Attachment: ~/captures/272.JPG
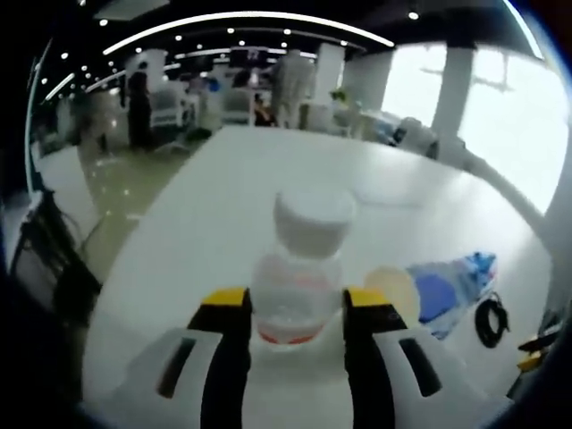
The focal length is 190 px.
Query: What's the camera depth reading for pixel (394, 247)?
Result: 0.30 m
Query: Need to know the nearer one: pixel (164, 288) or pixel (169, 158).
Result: pixel (164, 288)
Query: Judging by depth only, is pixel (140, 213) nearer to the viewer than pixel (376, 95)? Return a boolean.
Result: true
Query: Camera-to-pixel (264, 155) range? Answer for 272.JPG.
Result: 0.55 m
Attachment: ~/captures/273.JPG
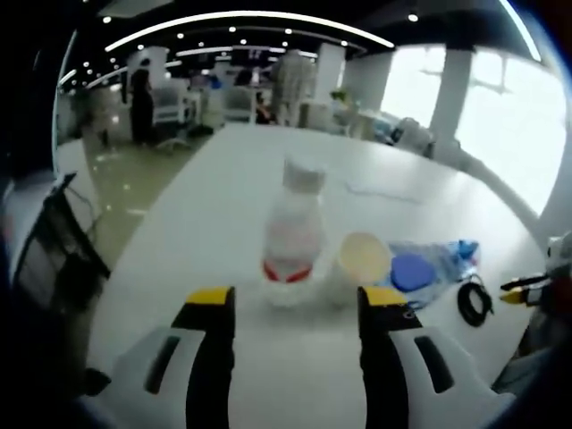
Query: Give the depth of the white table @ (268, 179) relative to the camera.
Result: 0.45 m
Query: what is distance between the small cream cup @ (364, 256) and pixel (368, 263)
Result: 0.01 m
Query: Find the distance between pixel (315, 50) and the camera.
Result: 3.83 m
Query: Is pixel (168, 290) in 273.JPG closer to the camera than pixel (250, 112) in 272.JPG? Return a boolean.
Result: true
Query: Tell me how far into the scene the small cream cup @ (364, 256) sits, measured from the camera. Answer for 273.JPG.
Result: 0.19 m
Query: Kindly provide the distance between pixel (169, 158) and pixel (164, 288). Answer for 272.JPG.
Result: 2.66 m
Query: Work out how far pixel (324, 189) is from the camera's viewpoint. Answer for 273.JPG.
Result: 0.45 m
